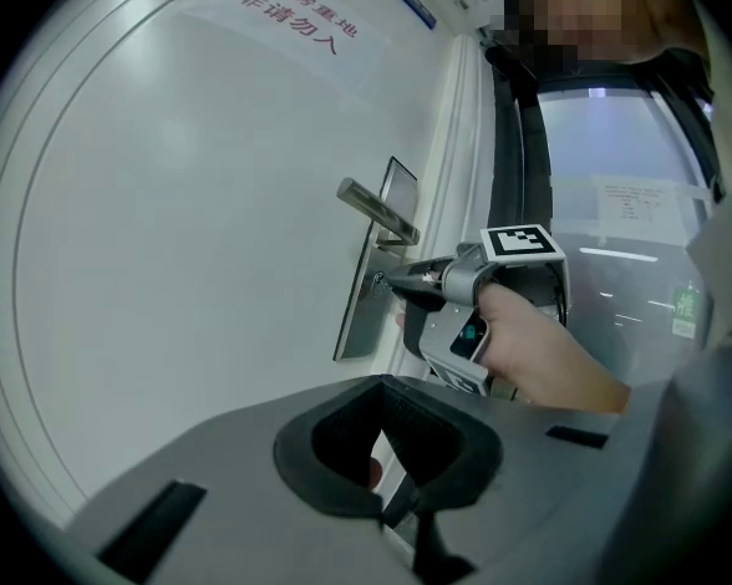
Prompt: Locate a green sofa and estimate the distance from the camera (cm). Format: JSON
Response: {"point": null, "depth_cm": null}

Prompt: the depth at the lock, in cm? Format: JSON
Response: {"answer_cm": 28.5}

